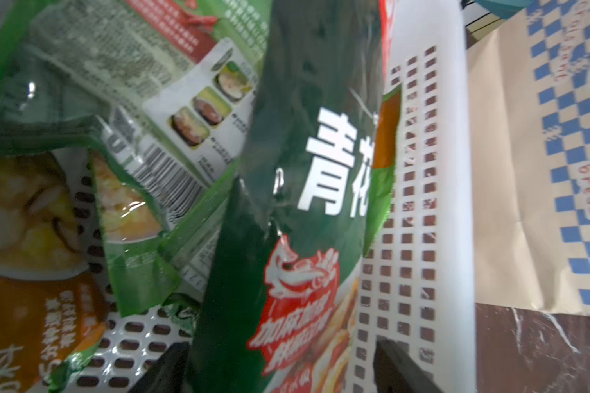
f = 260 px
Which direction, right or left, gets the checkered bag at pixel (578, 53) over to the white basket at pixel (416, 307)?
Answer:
left
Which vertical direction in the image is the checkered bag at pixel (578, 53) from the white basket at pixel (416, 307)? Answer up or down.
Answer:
up
